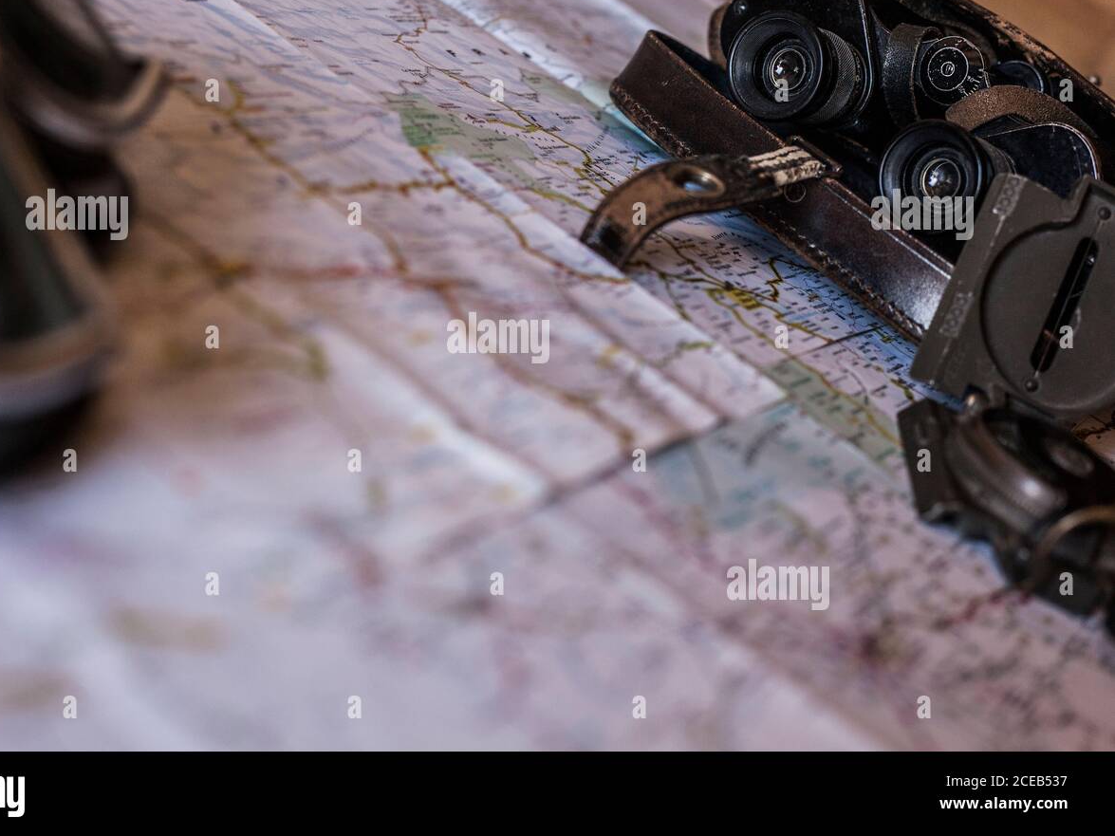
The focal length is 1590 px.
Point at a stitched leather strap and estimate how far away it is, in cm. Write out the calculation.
Position in the image: (691, 193)
Endpoints: (580, 235), (824, 161)
Size in pixels = sqrt((824 - 580)^2 + (235 - 161)^2) = 255 px
Actual size ≈ 7.6 cm
Distance = focal length * actual size / size in pixels = 1590 * 7.6 / 255 = 47.4 cm
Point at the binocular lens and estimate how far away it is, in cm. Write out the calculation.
Position in the image: (794, 71)
Endpoints: (731, 51), (863, 92)
Size in pixels = sqrt((863 - 731)^2 + (92 - 51)^2) = 138 px
Actual size ≈ 4.6 cm
Distance = focal length * actual size / size in pixels = 1590 * 4.6 / 138 = 53.0 cm
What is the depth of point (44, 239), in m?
0.338
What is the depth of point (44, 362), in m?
0.329
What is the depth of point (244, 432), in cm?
36.7
